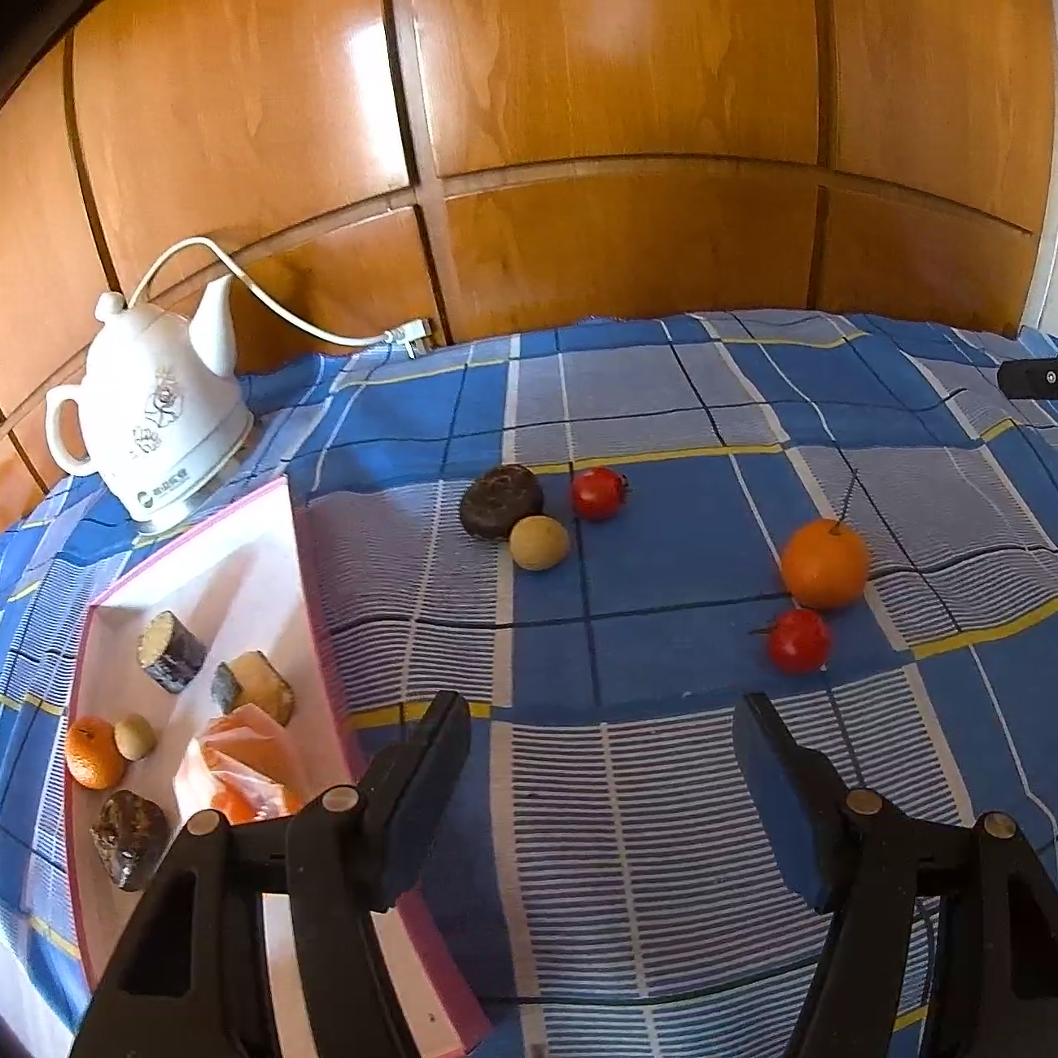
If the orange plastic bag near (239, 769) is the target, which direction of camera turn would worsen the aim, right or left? right
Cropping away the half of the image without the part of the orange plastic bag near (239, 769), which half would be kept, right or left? left
